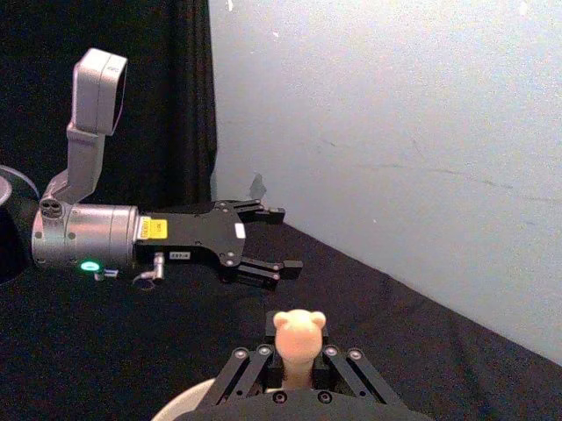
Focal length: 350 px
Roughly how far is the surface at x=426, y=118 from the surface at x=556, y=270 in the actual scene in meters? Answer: Approx. 0.231m.
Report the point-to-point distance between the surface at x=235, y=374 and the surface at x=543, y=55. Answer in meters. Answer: Approx. 0.423m.
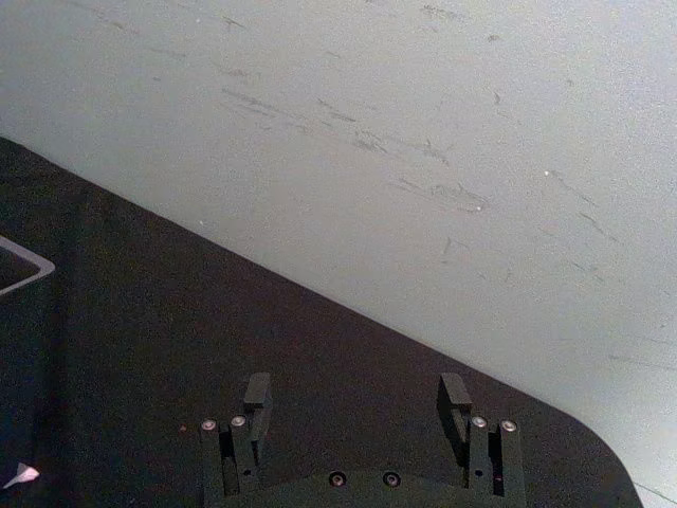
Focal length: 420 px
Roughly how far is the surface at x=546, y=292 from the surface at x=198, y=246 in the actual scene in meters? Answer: Approx. 0.353m.
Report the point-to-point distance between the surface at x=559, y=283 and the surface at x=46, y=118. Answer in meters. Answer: Approx. 0.584m.
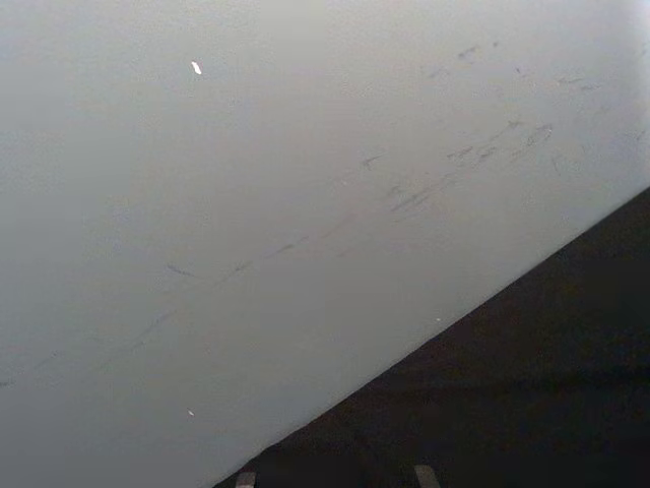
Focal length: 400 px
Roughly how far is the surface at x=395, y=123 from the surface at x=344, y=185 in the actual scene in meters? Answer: Approx. 0.091m.
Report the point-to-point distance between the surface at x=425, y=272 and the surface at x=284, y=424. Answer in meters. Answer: Approx. 0.246m.
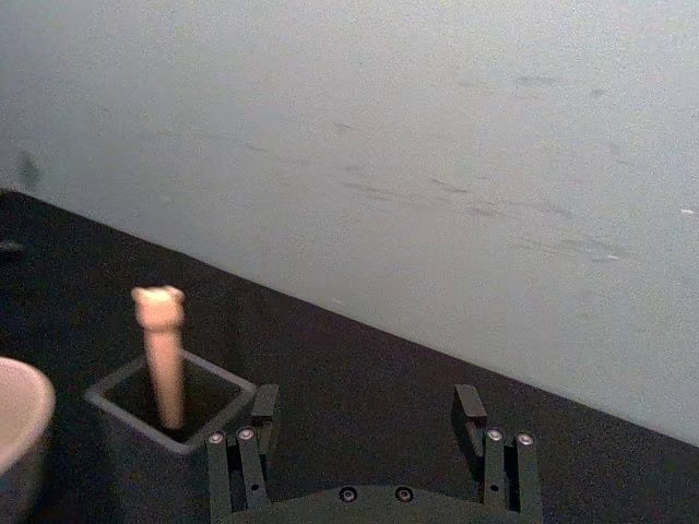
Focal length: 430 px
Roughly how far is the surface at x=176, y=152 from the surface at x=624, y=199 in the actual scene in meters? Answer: Approx. 0.519m.
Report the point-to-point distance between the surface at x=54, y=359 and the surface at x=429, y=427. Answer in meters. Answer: Approx. 0.353m.
